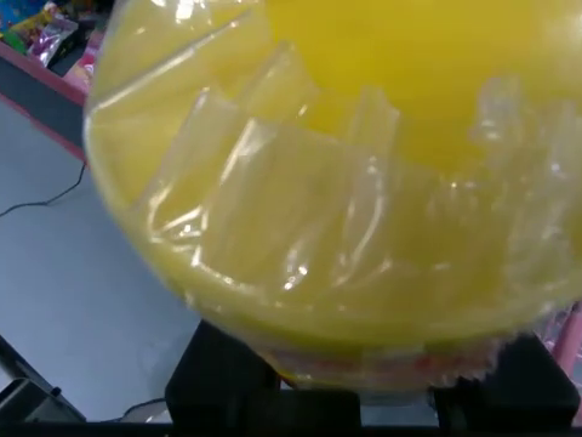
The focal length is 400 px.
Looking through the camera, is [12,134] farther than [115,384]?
Yes

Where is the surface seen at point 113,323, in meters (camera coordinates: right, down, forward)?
(-0.527, 0.314, 1.226)

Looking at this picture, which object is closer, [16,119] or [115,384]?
[115,384]

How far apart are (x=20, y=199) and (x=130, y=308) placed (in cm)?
65.7

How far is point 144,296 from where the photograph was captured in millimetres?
1244

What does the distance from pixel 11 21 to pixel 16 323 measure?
2.864ft

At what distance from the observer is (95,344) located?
1.207 meters

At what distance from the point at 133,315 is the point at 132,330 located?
4.7cm

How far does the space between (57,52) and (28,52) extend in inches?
3.18

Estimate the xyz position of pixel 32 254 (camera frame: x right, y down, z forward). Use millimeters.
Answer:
(-874, 122, 1408)

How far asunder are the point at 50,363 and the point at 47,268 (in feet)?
1.049

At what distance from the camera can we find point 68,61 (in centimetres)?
106.1

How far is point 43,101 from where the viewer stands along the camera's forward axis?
1577 mm

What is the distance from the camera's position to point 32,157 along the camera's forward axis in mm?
1582

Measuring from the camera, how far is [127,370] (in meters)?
1.153

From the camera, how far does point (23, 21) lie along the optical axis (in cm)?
110.5

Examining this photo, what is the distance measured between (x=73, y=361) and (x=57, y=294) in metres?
0.236

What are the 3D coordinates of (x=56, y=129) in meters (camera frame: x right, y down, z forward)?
(-0.865, -0.330, 1.533)

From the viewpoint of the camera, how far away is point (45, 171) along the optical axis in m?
1.534

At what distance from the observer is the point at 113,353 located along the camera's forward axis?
118.3 centimetres
